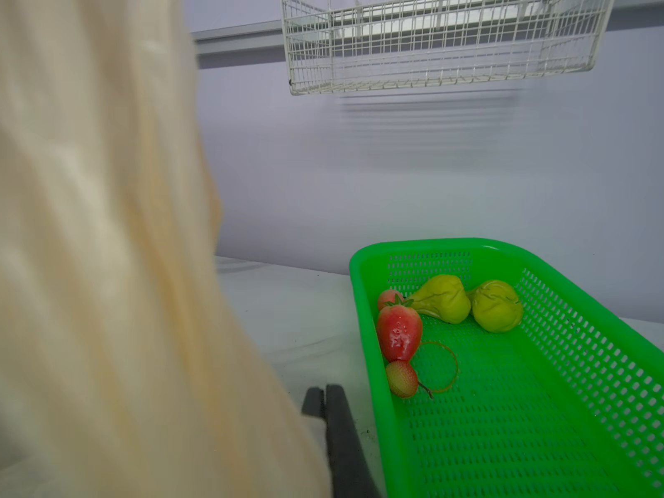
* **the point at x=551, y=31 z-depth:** 32 cm
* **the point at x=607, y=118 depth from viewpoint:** 36 cm
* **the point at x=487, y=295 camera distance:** 40 cm
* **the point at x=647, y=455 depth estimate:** 26 cm
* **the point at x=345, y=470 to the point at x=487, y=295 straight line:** 39 cm
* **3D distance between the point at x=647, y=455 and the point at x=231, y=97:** 66 cm
